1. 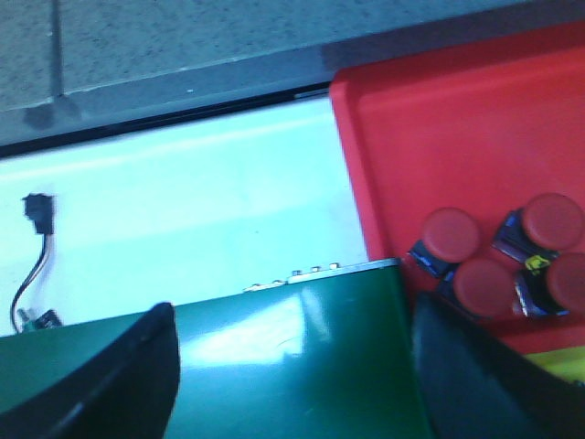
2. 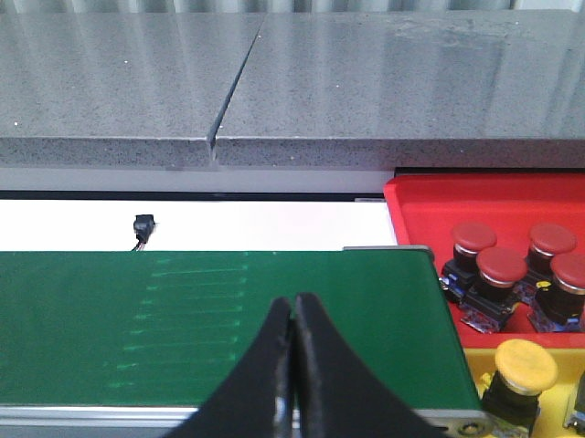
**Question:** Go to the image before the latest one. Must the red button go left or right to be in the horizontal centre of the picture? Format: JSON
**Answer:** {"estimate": "left"}

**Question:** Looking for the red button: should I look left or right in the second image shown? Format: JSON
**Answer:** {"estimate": "right"}

